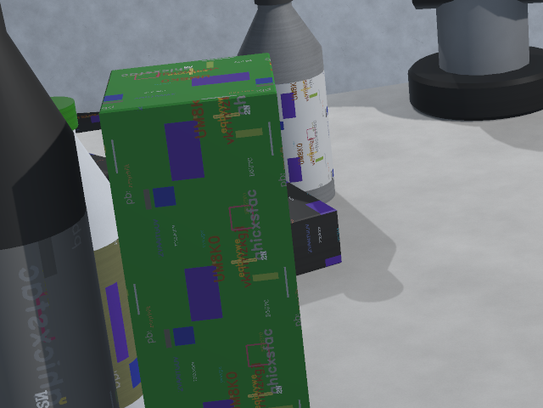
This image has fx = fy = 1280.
- lens-to-pixel (216, 265) distance: 56.4cm
- far object pixel (210, 301) vs pixel (226, 13): pixel (226, 13)
- greater camera distance (pixel (137, 325), pixel (344, 386)): pixel (344, 386)
- pixel (490, 72) depth value: 116.4cm
- pixel (361, 266) camera range: 87.7cm
- line length pixel (361, 266) to pixel (210, 301): 31.9cm
